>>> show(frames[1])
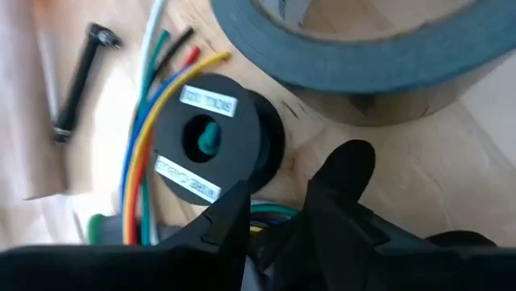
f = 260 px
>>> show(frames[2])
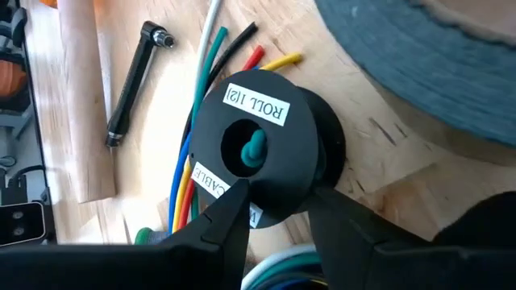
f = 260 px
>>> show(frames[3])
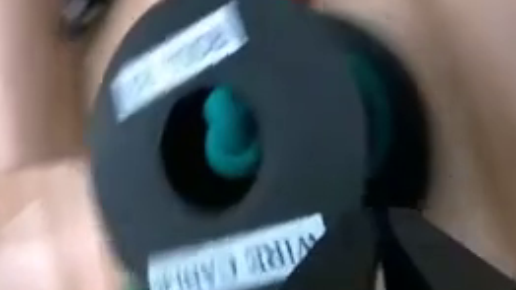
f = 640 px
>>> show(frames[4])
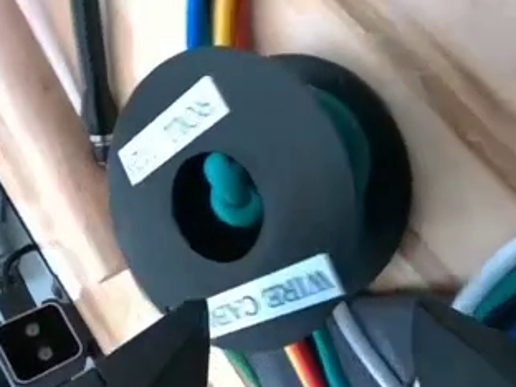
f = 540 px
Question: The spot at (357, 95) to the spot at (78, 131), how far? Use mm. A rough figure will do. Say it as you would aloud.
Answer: One hundred forty-six millimetres.

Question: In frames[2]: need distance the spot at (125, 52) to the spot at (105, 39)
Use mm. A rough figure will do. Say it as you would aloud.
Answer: Forty-two millimetres.

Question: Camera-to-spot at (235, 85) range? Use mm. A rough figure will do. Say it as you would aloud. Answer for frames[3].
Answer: One hundred eighteen millimetres.

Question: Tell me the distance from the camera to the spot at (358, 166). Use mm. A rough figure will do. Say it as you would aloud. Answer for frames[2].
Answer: One hundred fifteen millimetres.

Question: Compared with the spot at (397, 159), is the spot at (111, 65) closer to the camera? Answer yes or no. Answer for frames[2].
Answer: No.

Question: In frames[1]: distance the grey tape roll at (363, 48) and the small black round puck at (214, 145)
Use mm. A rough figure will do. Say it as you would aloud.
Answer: Eighty-nine millimetres.

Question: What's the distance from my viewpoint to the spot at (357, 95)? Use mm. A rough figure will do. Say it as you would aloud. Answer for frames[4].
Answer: One hundred twenty-four millimetres.

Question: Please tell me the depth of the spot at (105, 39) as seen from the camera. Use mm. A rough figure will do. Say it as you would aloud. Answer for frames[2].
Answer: Two hundred fifty millimetres.

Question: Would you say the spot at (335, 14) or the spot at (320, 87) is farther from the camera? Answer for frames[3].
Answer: The spot at (335, 14).

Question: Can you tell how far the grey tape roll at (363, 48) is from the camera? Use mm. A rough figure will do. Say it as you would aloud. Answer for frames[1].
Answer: Sixty millimetres.

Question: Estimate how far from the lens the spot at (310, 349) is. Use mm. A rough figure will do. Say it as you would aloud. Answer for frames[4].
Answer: One hundred fifty-four millimetres.

